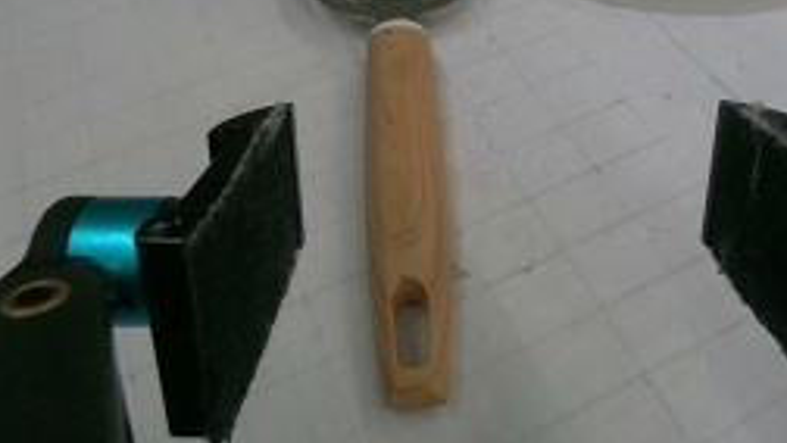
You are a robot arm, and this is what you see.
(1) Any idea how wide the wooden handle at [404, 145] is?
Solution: 21 millimetres.
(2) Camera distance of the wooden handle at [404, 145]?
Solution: 196 millimetres.
